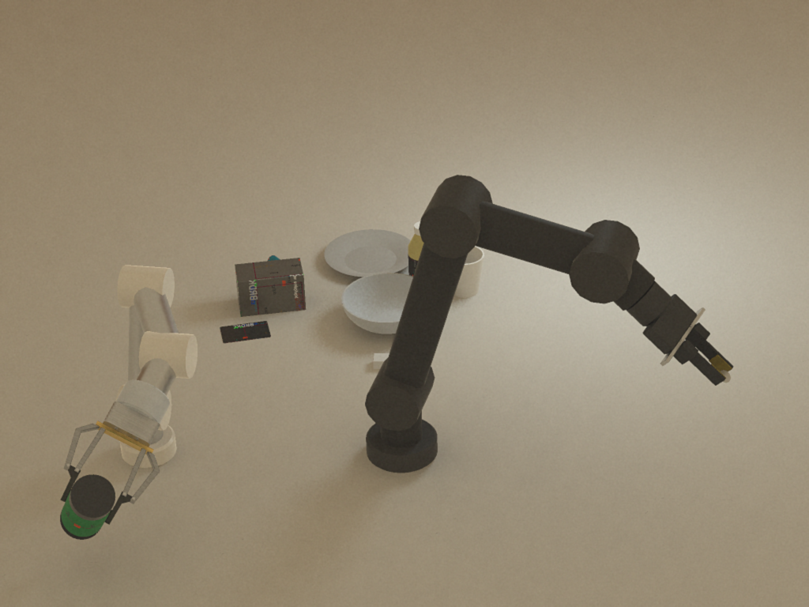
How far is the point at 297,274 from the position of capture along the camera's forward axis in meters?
3.24

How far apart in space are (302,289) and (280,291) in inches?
1.58

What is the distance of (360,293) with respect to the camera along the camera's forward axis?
3265 mm

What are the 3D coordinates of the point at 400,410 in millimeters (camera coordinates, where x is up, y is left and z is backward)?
(-167, 6, -2804)

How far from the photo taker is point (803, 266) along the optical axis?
11.018ft

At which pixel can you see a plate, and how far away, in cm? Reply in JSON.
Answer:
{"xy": [368, 252], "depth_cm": 343.2}

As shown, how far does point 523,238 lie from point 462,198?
105 millimetres

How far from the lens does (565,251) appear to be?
102.81 inches

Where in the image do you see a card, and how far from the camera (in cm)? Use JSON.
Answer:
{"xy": [245, 332], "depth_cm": 321.7}

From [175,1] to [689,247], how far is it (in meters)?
1.66

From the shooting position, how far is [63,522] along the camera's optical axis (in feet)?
8.59

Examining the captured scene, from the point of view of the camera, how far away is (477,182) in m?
2.65

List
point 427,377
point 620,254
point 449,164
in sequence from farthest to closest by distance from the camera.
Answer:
point 449,164, point 427,377, point 620,254

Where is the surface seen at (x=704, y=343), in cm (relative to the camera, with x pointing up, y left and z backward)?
(-5.9, -44.3, -265.8)

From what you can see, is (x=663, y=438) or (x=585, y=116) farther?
(x=585, y=116)

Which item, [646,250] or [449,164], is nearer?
[646,250]

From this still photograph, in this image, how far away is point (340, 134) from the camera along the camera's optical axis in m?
3.85

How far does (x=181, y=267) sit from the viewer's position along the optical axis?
341.1cm

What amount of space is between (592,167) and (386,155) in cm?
43.1
